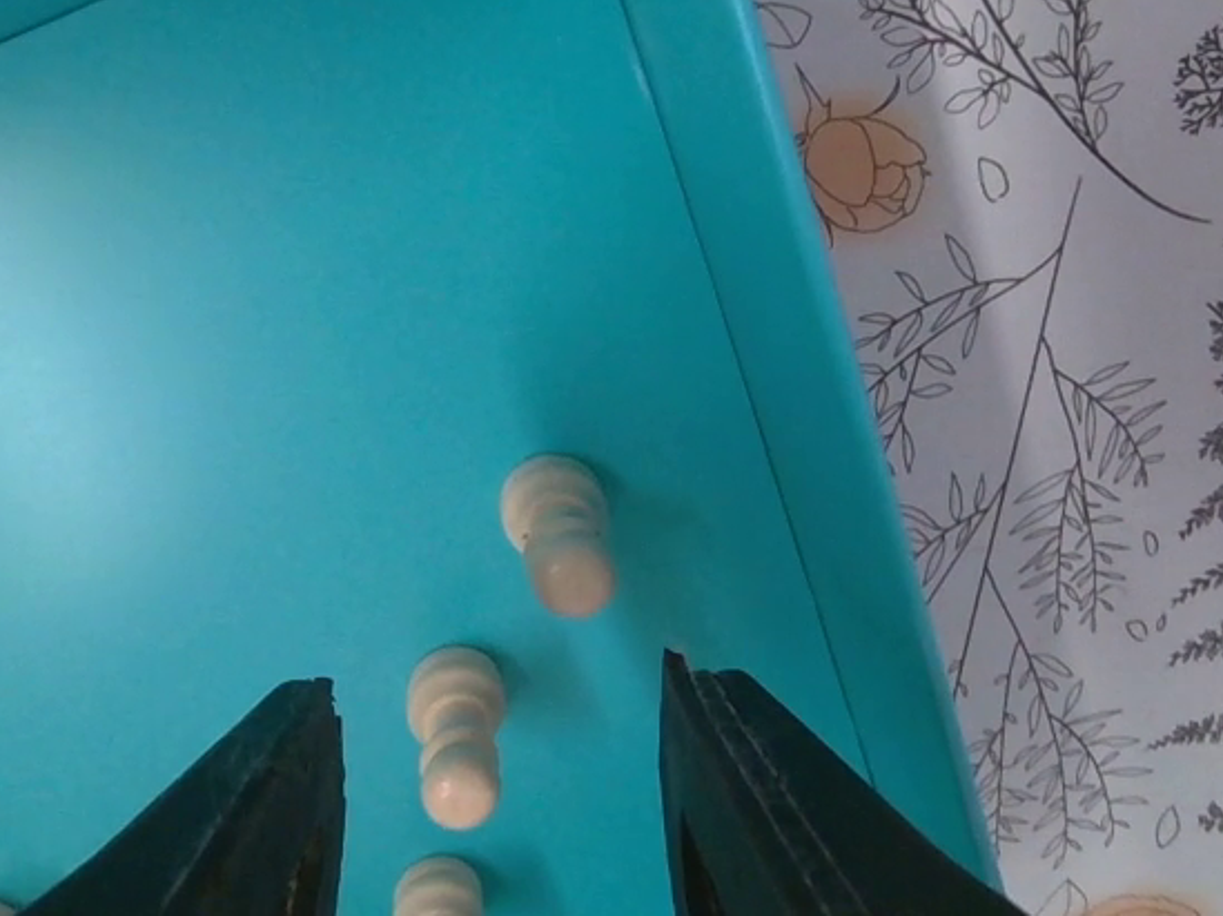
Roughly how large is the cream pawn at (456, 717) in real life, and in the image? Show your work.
Physical size ≈ 2.9 cm
Edges: (456, 645), (456, 830)
Apparent size = 830 − 645 = 185 px
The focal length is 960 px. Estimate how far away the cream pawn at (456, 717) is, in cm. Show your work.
Distance = focal length × physical size / apparent size = 960 × 2.9 / 185 = 15.0 cm
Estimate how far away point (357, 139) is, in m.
0.129
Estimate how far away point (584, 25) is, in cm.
12.7
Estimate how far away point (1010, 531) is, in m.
0.158
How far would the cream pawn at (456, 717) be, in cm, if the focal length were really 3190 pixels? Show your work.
Distance = focal length × physical size / apparent size = 3190 × 2.9 / 185 = 50.0 cm
